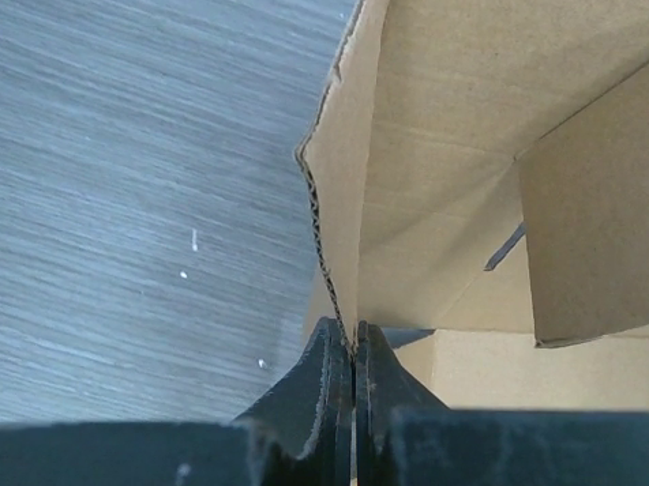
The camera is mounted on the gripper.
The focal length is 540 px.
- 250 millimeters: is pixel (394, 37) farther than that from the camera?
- No
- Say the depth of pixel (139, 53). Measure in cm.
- ~27.8 centimeters
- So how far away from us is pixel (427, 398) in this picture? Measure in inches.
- ~3.6 inches
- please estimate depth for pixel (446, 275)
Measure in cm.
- ~20.0 centimeters
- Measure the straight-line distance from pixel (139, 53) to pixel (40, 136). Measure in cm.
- ~6.3 centimeters
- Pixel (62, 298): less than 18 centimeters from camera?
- No
